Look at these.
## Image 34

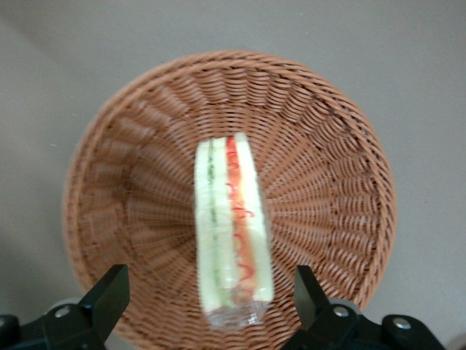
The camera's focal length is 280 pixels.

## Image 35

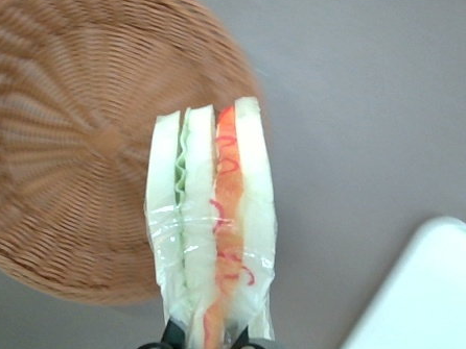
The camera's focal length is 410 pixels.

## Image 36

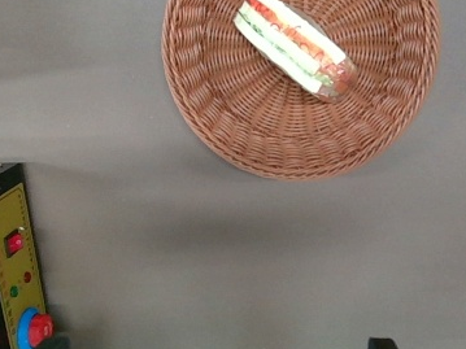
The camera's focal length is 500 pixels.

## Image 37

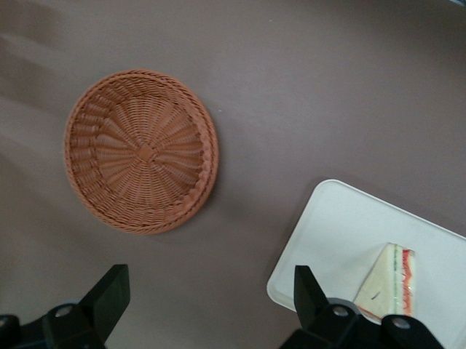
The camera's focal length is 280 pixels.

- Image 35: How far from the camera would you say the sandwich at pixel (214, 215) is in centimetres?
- Approx. 14.7 centimetres.
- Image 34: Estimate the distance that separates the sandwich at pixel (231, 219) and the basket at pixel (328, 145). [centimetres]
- Approx. 13.5 centimetres.
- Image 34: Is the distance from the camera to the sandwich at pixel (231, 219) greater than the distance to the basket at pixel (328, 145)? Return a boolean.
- False
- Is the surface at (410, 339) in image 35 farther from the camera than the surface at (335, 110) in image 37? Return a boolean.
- False
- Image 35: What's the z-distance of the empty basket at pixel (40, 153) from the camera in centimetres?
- Approx. 39.7 centimetres.
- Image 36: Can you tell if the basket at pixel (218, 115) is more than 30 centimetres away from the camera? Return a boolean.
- True
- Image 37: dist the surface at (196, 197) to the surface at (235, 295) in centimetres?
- Approx. 22.3 centimetres.
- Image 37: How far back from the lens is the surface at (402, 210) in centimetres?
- Approx. 51.0 centimetres.
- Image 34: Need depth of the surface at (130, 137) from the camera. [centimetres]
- Approx. 26.2 centimetres.
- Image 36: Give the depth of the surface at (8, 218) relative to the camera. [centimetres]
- Approx. 60.6 centimetres.
